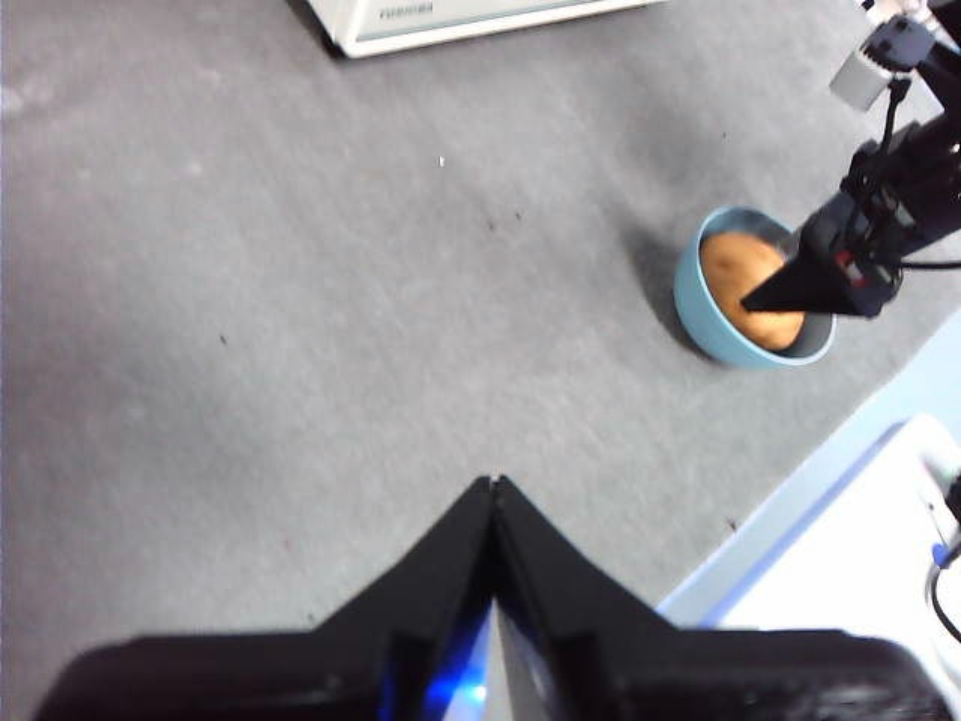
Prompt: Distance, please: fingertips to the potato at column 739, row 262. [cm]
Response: I'd put it at 41.0 cm.

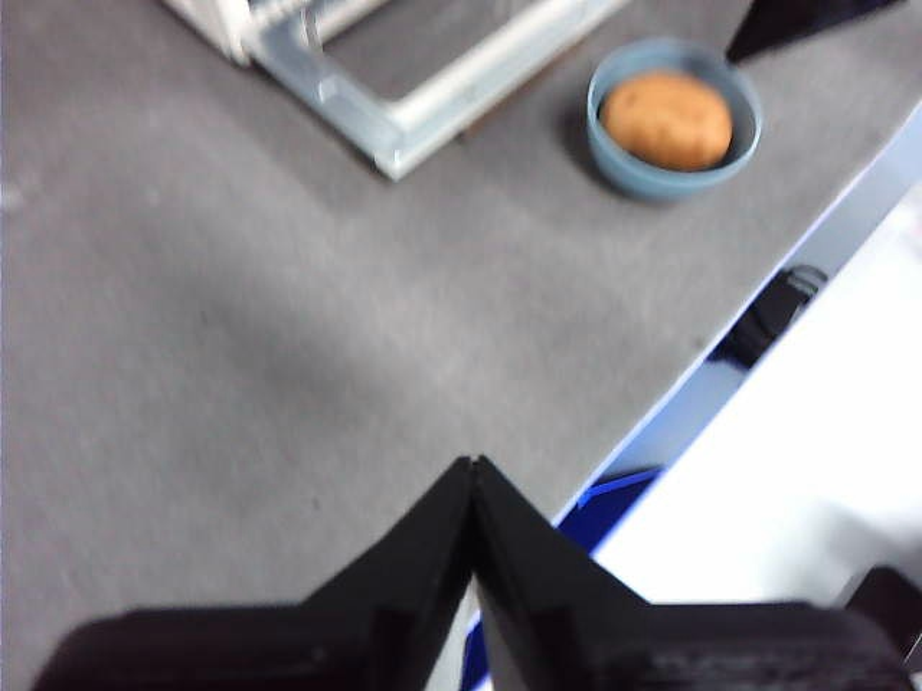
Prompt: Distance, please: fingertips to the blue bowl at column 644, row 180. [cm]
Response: I'd put it at 38.3 cm.

